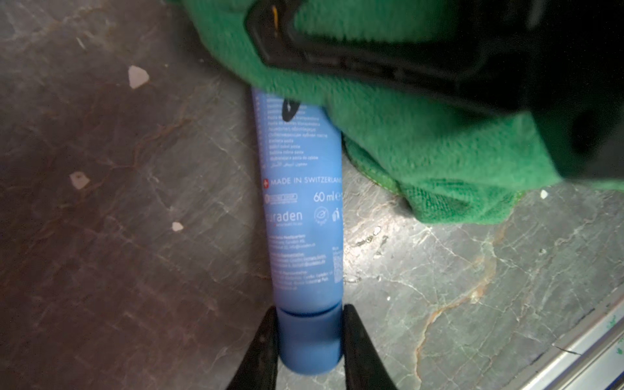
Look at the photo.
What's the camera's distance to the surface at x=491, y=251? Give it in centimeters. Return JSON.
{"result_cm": 12.2}
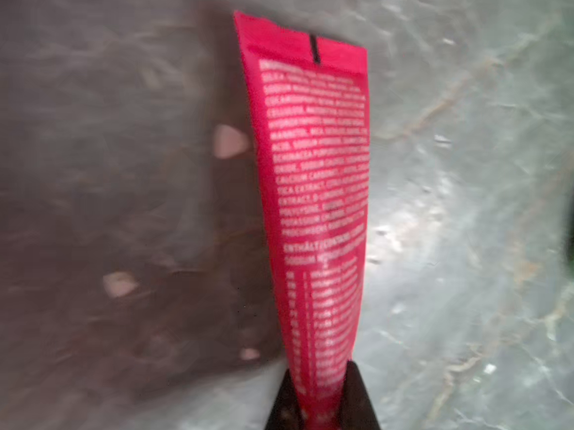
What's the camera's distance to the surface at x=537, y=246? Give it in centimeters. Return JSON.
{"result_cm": 11.9}
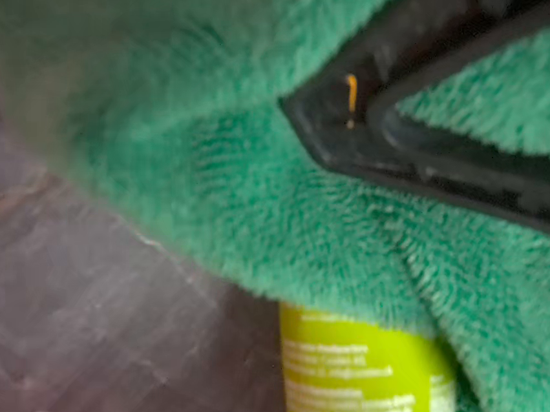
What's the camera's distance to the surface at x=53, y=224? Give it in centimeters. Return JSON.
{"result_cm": 9.3}
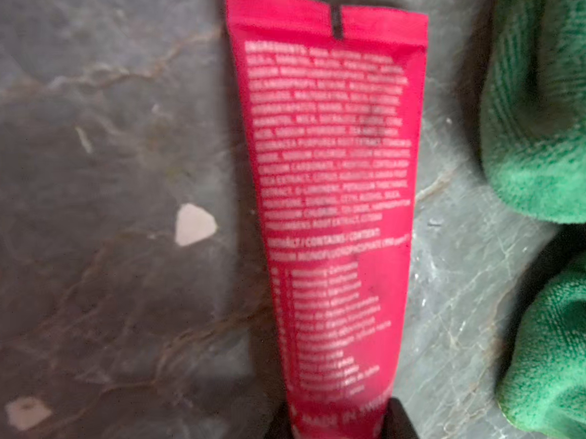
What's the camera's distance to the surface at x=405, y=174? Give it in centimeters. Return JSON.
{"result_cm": 7.9}
